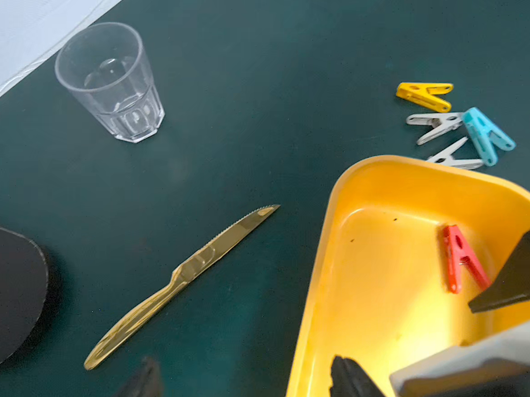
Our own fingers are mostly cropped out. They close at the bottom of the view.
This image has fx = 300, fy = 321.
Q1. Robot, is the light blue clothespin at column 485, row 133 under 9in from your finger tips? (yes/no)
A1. No.

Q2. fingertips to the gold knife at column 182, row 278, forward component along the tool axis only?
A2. The gripper's remaining advance to be level with the gold knife at column 182, row 278 is 0.163m.

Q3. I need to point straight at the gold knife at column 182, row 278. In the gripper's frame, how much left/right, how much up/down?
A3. In the tool frame, pointing the fingers straight at the gold knife at column 182, row 278 calls for a shift of 0.064m left and 0.097m down.

